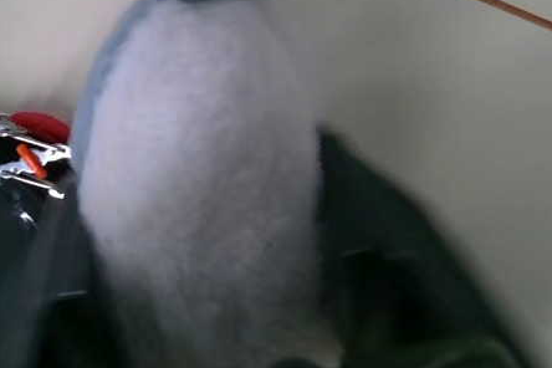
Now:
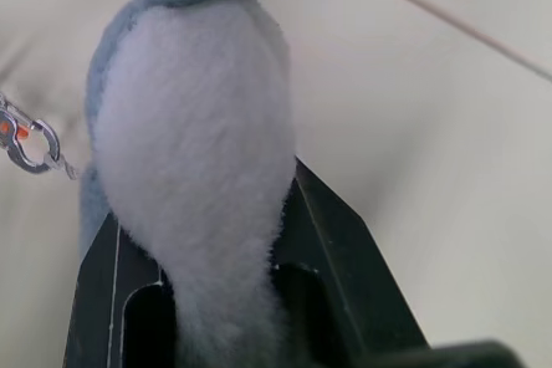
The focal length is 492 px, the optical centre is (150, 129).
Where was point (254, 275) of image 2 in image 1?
moved
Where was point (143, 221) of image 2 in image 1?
moved
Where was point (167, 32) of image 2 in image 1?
moved
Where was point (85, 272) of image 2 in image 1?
on the gripper
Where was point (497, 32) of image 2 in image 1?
out of view
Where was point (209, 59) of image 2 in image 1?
moved
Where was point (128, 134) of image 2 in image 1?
moved
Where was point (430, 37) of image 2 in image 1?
out of view
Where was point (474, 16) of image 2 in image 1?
out of view
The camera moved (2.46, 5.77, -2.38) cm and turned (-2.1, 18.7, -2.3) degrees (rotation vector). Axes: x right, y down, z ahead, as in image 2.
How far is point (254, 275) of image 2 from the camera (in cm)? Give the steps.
In image 1: it moved, so can't triangulate
Estimated depth: about 6.3 cm
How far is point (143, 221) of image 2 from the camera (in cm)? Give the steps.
In image 1: it moved, so can't triangulate
Estimated depth: about 6.6 cm
